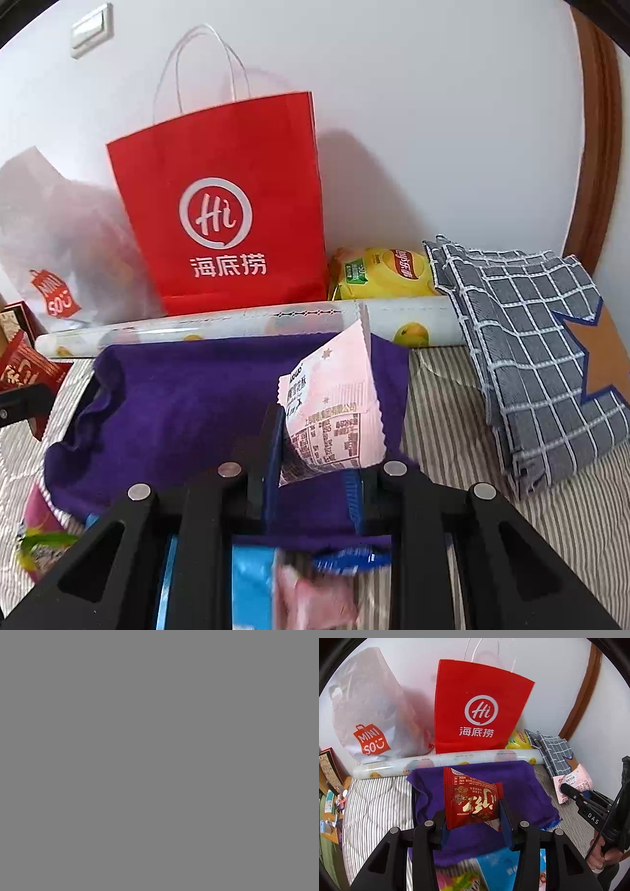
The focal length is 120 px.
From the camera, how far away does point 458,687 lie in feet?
0.685

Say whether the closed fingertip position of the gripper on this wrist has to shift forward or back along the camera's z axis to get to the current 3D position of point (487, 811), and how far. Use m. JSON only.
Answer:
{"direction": "back", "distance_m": 0.035}

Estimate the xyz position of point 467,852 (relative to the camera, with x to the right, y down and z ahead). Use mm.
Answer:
(-16, 146, 177)

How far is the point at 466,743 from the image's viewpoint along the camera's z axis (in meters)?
0.339

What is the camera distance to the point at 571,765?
43.3 cm

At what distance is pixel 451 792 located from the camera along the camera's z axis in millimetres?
87

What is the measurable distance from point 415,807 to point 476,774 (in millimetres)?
179

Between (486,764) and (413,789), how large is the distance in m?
0.196

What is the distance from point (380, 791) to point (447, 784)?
274 mm

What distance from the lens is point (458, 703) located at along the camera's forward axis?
9.45 inches

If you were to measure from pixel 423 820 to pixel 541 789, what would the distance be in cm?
31.1

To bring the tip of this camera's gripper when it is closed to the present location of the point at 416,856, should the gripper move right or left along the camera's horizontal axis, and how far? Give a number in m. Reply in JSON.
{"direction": "left", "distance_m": 0.030}

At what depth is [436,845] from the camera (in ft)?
0.198

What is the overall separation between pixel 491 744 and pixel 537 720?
31.6 cm

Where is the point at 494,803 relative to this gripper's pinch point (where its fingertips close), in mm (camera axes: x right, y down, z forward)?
(16, -5, -26)

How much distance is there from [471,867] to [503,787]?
21.8 cm

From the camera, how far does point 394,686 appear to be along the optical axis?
0.159 m

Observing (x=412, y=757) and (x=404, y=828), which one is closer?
(x=404, y=828)

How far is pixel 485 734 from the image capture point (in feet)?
1.074

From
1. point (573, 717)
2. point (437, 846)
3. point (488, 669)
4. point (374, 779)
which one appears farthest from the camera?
point (573, 717)

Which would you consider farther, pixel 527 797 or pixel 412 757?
pixel 527 797

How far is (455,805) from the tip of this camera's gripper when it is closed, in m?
0.048

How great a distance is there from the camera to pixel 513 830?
0.068 m

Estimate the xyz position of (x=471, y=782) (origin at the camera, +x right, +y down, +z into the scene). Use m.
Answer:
(-0.004, 0.010, 0.103)

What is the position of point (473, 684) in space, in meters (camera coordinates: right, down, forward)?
(-0.008, -0.185, 0.211)

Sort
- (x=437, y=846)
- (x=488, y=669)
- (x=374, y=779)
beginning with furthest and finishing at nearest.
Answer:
(x=374, y=779)
(x=488, y=669)
(x=437, y=846)

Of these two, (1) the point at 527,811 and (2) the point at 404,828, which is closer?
(2) the point at 404,828
